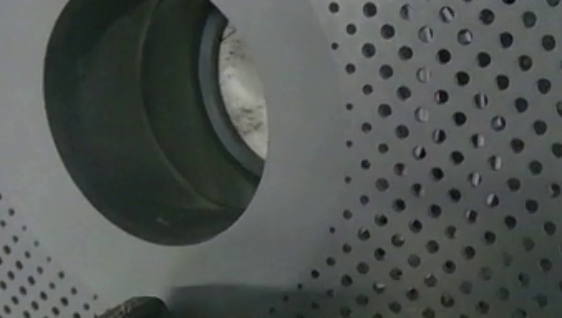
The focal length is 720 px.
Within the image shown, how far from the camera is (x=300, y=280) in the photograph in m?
0.14

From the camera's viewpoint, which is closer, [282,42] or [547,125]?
[547,125]

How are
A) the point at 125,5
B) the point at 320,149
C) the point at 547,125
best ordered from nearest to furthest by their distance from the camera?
the point at 547,125 < the point at 320,149 < the point at 125,5

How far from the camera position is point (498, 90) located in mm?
110

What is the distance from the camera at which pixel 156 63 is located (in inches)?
7.02

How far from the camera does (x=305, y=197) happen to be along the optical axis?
0.13 meters

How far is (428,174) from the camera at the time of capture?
119mm

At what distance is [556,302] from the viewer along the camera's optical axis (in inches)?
4.42

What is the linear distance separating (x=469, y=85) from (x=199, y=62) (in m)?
0.09

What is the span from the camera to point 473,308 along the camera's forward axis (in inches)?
4.73

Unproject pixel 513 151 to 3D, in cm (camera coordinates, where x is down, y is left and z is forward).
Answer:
(-0.1, -3.7, 11.2)

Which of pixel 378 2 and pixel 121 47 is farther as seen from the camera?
pixel 121 47

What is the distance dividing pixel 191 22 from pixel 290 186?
2.48 inches

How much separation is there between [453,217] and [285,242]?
0.112 feet

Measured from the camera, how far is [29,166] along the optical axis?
168 mm

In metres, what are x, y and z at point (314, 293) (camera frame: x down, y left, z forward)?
(0.026, -0.007, 0.136)

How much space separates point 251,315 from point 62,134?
5.7 centimetres

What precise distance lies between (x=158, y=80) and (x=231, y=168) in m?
0.03

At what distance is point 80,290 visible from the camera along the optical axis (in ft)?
0.55

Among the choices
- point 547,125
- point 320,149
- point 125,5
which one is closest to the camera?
point 547,125

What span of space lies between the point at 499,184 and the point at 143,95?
0.09 m

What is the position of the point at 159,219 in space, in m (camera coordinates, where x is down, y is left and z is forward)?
(0.014, 0.026, 0.163)
